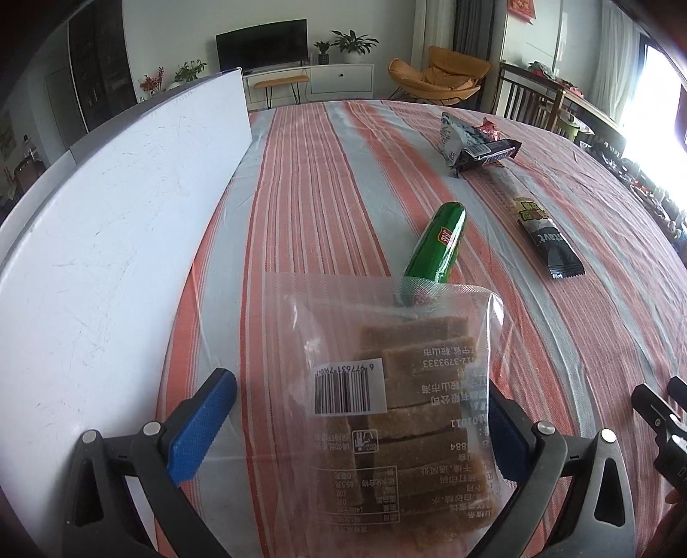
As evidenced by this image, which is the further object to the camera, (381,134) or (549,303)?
(381,134)

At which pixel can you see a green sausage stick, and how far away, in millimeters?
(438, 244), 131 millimeters

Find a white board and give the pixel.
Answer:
[112,240]

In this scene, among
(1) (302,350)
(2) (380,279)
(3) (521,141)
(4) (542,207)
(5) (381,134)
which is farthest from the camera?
(3) (521,141)

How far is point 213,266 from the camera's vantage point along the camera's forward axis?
0.490ft

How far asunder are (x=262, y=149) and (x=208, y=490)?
30.1cm

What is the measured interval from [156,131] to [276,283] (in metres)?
0.112

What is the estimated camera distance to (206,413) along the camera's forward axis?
79 mm

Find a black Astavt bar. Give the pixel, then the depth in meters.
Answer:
(545, 238), 0.152 meters

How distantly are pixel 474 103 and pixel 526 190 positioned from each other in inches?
96.85

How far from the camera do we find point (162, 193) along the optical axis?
109 millimetres

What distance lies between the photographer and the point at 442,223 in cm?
14.1

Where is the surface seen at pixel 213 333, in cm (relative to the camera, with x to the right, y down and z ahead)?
(-6.8, 2.0, 12.2)

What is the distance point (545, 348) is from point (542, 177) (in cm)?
25.4

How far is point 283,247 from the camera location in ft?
0.517

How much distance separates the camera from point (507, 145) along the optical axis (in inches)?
8.33

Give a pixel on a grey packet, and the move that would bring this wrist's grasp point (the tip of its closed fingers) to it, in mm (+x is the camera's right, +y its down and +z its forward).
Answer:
[451,137], offset (102, -189, 80)

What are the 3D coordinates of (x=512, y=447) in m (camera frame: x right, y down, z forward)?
(0.054, 0.050, 0.063)

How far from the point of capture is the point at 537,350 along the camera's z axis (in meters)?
0.116

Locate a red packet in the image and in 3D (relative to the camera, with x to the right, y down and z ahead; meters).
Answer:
(487,128), at (0.179, -0.212, 0.251)

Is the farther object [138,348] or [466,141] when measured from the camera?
[466,141]

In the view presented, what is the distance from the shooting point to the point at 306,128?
0.285 m
